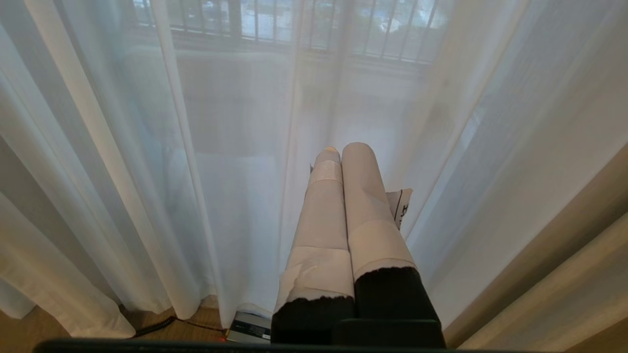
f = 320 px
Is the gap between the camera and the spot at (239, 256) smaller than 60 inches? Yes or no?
Yes

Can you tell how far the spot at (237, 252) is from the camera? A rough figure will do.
Estimated at 86 centimetres.

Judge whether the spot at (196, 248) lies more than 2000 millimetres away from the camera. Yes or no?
No

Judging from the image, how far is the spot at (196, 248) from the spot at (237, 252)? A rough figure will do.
~15 centimetres

